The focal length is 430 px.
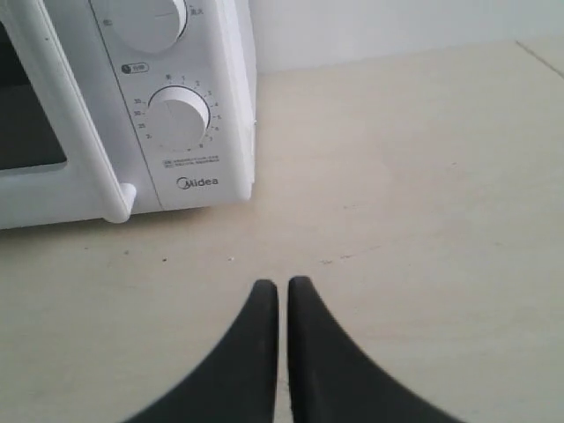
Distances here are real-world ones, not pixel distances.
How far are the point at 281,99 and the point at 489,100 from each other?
0.260 meters

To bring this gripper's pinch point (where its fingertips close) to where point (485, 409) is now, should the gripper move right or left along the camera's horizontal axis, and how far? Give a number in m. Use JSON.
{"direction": "right", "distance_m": 0.115}

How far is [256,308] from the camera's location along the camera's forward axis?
9.8 cm

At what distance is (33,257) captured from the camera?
1.301ft

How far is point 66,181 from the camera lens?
1.215 ft

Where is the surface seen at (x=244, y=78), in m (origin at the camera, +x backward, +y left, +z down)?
(-0.384, 0.032, -0.102)

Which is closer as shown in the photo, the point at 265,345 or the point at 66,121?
the point at 265,345

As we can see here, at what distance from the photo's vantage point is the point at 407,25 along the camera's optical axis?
63.2 centimetres

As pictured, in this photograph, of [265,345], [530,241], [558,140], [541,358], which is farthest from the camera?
[558,140]

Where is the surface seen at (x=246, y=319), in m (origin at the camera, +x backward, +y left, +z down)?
(-0.093, 0.007, 0.027)

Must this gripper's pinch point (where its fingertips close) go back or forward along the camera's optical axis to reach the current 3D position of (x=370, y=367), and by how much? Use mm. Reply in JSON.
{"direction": "back", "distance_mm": 45}

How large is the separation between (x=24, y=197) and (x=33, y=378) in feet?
0.513

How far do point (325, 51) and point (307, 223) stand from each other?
1.162 feet

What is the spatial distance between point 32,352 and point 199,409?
0.316 meters

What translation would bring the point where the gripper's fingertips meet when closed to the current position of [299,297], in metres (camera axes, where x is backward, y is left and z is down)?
(0.018, -0.003, -0.009)

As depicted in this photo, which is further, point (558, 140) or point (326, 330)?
point (558, 140)

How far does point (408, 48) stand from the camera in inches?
25.74

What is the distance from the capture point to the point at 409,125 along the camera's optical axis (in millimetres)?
503

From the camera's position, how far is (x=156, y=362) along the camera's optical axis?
0.297 metres

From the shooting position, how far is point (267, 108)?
0.581 m

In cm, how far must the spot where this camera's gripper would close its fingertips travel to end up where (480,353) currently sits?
21.0

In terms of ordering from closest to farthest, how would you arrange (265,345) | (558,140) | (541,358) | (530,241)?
(265,345)
(541,358)
(530,241)
(558,140)

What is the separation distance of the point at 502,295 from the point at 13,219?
0.408 m

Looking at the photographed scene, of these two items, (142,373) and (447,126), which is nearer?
(142,373)

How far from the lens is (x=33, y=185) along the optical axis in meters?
0.372

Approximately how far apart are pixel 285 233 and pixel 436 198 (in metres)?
0.141

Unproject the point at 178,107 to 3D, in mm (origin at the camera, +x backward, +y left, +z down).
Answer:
(-311, 73, -61)
